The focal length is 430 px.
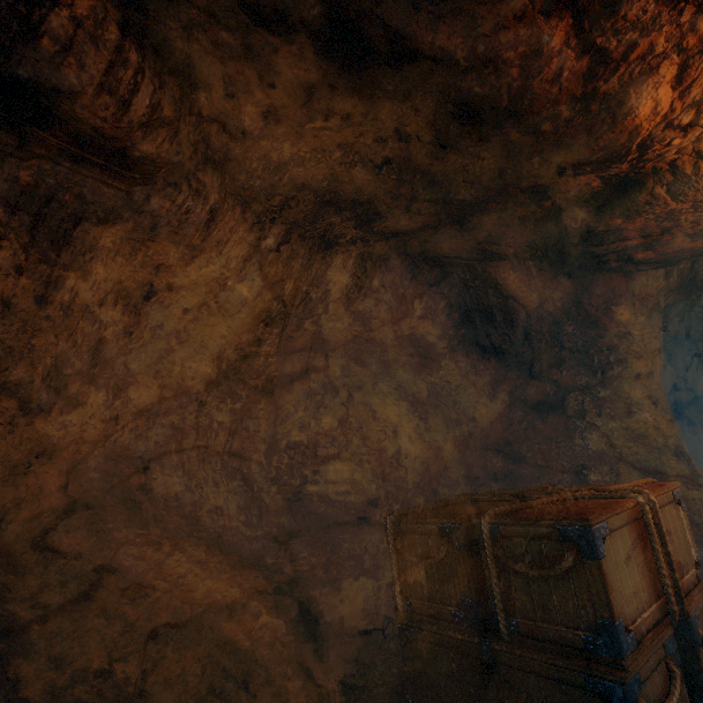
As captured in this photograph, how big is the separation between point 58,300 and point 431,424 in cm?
556

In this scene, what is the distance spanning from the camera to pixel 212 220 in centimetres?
424

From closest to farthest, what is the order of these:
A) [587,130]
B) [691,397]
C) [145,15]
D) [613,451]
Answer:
[145,15] → [587,130] → [613,451] → [691,397]

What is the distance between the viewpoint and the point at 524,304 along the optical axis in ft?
24.3

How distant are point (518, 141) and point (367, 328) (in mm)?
3892

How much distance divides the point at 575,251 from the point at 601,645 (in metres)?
5.28

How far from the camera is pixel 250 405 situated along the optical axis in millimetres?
5641

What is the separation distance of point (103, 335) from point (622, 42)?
482cm

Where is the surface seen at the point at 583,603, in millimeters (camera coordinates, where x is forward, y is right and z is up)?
(2952, 1594, -1724)

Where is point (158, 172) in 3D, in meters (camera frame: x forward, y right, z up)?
(3.39, -1.50, 1.41)

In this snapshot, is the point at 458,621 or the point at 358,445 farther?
the point at 358,445

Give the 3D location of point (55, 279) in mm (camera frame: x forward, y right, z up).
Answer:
(3416, -2295, 562)

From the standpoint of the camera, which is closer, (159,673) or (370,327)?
(159,673)

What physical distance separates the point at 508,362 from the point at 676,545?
14.4 ft

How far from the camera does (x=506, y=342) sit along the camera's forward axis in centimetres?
769

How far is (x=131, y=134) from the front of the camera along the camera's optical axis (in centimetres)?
295

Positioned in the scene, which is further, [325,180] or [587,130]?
[325,180]

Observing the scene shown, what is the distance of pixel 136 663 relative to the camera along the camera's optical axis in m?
3.38

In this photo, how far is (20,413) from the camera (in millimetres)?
3816

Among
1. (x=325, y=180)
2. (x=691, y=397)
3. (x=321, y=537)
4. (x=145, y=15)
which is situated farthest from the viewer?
(x=691, y=397)

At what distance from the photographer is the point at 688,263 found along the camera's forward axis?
7.31m

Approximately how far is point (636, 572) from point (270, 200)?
4.69 metres

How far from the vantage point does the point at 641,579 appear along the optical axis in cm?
322
